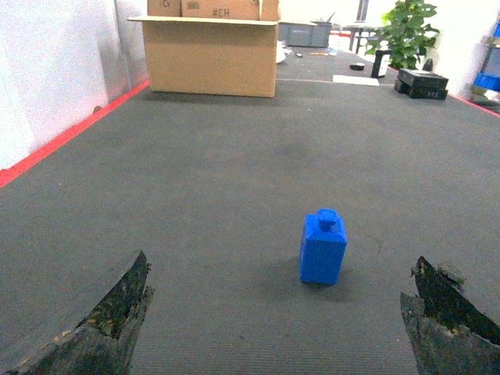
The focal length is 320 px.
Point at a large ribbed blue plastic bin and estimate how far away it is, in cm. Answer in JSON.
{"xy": [323, 245], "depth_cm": 35.4}
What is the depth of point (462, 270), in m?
0.415
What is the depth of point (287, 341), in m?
0.322
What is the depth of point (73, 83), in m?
0.839
